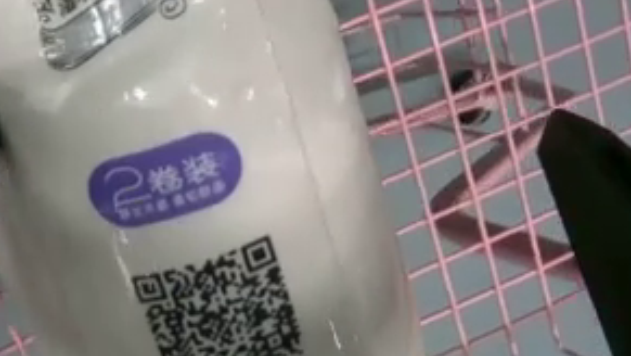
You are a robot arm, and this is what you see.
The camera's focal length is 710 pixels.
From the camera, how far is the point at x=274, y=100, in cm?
Its depth is about 12 centimeters.
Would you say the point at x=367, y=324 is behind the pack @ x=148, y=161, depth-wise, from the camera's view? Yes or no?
Yes.
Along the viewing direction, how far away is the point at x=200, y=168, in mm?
Looks like 118 millimeters.
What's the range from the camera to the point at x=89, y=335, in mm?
128 millimeters from the camera.
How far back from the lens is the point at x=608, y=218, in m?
0.11 meters from the camera.
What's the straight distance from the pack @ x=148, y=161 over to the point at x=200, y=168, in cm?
I get 1 centimeter.
